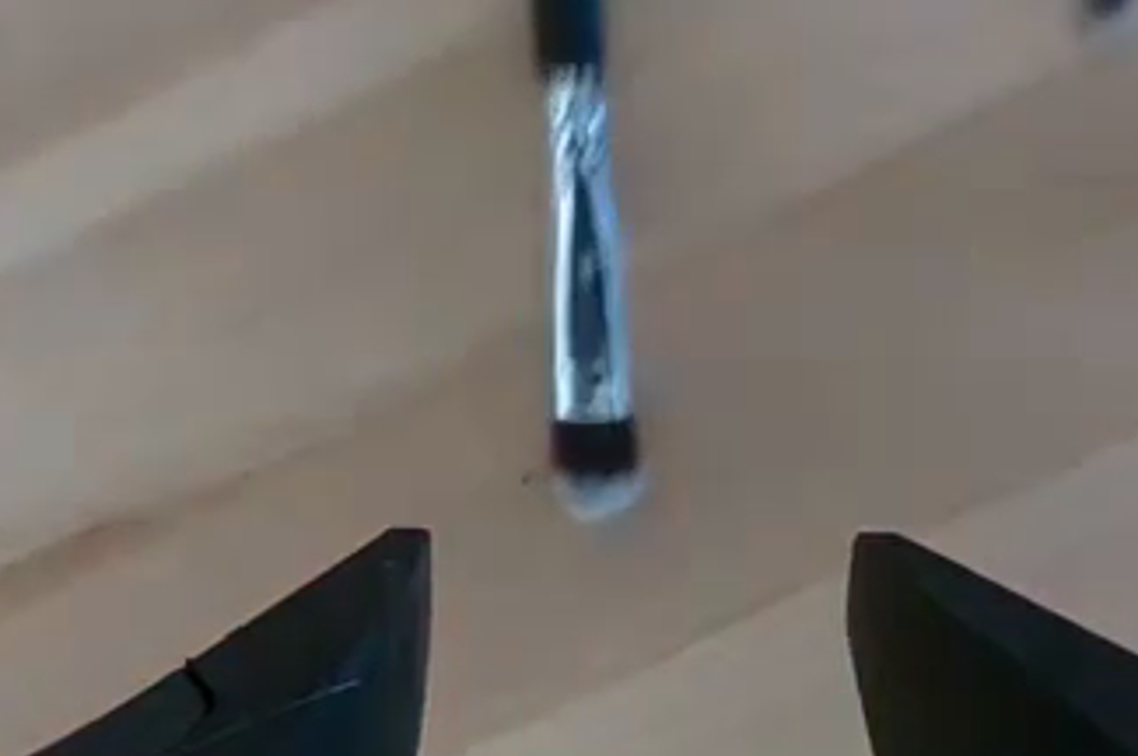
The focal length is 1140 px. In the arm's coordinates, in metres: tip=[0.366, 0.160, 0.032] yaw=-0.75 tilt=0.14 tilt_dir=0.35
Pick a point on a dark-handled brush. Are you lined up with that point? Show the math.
Dark-handled brush: at (597, 425)
Going straight down, the gripper lands at: (594, 469)
Offset right in the image: about 0.000 m
Offset up in the image: about 0.006 m
Image right, in the arm's axes = (cos(yaw), sin(yaw)) = (cos(-0.75), sin(-0.75)) = (0.732, -0.682)
Image up, in the arm's axes = (-sin(yaw), cos(yaw)) = (0.682, 0.732)
Move = offset right * image right + offset up * image up = 0.000 * (0.732, -0.682) + 0.006 * (0.682, 0.732) = (0.004, 0.004) m
New position = tip + move = (0.366, 0.160) + (0.004, 0.004) = (0.370, 0.164) m
Length of the move = sqrt(0.004^2 + 0.004^2) = 0.006 m
Lined up (within 0.02 m)? 0.006 < 0.02, so yes
